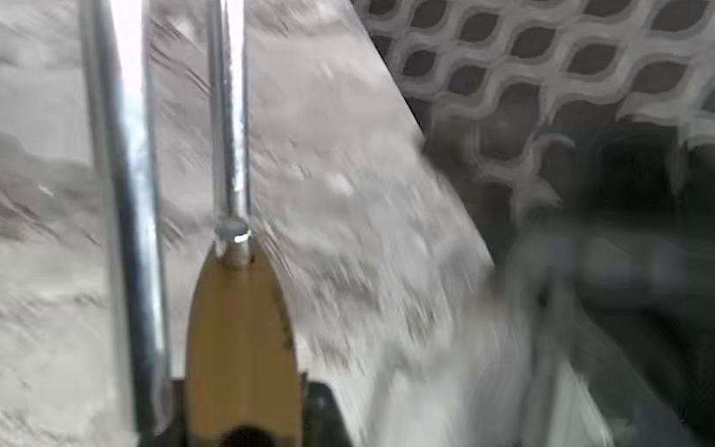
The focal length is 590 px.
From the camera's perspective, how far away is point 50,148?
0.925 feet

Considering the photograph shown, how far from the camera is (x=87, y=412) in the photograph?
0.874 feet

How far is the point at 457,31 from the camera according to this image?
2.186 ft

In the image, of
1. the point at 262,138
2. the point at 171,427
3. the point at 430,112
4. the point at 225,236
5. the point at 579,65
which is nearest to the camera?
the point at 171,427

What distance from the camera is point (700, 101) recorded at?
59.9cm

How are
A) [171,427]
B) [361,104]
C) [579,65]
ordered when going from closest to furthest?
[171,427], [361,104], [579,65]

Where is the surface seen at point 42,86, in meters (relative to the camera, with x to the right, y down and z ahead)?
(-0.170, -0.067, 0.286)

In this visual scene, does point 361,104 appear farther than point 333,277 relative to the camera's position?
Yes

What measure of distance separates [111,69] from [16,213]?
24.3 cm

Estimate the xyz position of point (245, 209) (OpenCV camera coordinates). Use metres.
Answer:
(-0.021, -0.003, 0.106)

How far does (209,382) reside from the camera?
87 millimetres

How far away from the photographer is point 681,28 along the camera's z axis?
1.908 feet

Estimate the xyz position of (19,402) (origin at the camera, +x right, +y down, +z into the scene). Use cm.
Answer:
(-14.1, 6.9, 24.2)

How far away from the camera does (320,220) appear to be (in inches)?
18.07

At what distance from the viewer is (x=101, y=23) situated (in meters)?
0.055

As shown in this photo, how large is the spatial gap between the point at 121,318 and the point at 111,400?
0.230 metres

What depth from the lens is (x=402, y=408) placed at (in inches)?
18.33

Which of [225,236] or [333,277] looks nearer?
[225,236]

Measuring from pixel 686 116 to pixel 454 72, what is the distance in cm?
22.0

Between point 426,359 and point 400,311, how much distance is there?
0.040 meters

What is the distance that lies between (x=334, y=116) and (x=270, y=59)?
0.276ft

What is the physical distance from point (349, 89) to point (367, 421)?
11.04 inches
